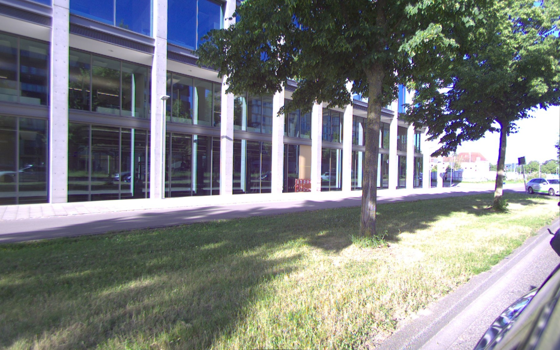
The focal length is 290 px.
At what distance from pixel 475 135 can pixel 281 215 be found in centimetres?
1144

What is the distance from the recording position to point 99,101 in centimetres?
2349

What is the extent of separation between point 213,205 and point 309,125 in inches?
607

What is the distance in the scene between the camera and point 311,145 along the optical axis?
23060 millimetres

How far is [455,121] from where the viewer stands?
12987mm

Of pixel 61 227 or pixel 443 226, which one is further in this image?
pixel 443 226

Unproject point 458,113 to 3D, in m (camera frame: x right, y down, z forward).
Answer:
(7.84, -2.43, 12.44)

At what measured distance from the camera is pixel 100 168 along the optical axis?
13721mm

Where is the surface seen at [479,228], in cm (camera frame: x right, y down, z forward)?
(528, 141, 753)

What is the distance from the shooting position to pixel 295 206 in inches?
472

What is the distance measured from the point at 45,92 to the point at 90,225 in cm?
841

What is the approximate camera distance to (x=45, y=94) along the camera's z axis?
12.4 meters

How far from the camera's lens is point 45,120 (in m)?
12.4

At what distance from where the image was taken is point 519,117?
13373 millimetres

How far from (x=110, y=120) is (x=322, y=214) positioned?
1091cm

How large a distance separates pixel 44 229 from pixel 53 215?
2085 millimetres

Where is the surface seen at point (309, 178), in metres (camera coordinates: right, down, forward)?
(2.58, 0.50, 22.58)

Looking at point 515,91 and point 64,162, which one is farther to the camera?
point 64,162

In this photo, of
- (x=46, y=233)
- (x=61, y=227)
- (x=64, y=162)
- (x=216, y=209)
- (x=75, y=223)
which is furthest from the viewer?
(x=64, y=162)

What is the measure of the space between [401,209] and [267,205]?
5.33 metres

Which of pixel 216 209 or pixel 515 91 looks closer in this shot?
pixel 216 209

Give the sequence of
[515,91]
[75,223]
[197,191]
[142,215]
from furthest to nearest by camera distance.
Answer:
[197,191]
[515,91]
[142,215]
[75,223]

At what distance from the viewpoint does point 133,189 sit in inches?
633
